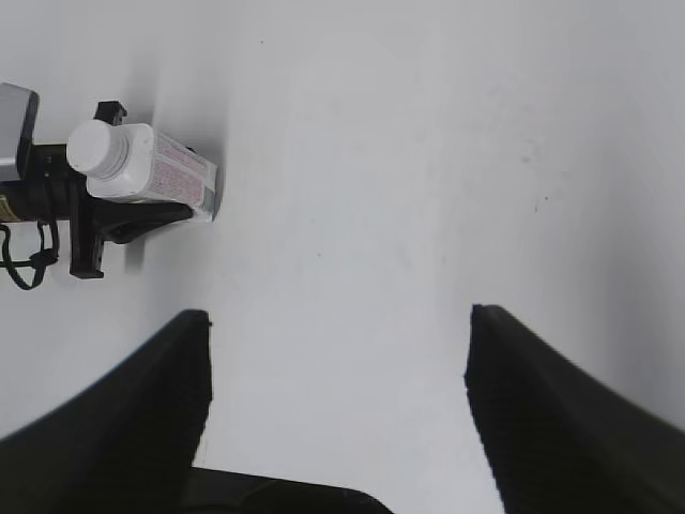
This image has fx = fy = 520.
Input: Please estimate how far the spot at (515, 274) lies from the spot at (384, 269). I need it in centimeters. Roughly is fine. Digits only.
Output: 10
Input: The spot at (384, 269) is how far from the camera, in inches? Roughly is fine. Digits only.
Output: 16
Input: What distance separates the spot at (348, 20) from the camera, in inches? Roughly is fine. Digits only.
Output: 19
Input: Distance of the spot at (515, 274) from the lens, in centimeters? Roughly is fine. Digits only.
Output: 38
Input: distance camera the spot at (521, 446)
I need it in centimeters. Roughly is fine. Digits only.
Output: 9
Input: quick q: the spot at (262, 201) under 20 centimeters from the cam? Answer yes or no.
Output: No.
